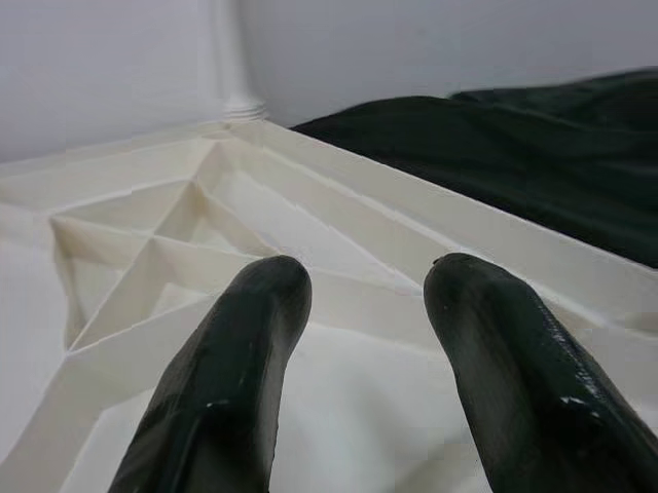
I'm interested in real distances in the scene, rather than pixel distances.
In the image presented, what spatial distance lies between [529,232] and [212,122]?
35.7 centimetres

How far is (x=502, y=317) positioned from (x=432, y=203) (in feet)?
0.688

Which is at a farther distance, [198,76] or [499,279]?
[198,76]

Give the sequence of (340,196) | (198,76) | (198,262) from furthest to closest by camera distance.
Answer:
(198,76)
(340,196)
(198,262)

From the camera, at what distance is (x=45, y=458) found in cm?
14.2

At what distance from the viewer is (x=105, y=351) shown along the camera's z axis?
171 mm

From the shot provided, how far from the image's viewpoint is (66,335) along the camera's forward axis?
7.33 inches

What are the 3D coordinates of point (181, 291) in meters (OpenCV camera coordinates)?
(-0.085, 0.025, 0.231)

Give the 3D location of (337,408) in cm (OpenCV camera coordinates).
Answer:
(0.1, 6.4, 16.2)

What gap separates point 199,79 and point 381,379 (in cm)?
42.0

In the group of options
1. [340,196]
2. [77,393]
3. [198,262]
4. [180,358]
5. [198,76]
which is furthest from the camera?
[198,76]

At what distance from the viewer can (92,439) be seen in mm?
158

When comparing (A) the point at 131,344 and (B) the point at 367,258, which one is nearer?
(A) the point at 131,344

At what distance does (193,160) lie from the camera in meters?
0.407

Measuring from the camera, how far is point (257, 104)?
476 millimetres

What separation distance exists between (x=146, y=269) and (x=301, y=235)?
102 millimetres

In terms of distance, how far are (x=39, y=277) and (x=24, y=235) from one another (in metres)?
0.059

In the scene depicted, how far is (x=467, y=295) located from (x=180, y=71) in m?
0.472

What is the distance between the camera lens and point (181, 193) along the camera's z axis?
0.299 meters

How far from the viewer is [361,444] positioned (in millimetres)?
149

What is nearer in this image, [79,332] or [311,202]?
[79,332]

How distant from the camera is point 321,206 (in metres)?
0.316

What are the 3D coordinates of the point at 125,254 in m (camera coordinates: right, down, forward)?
(-0.127, 0.005, 0.251)
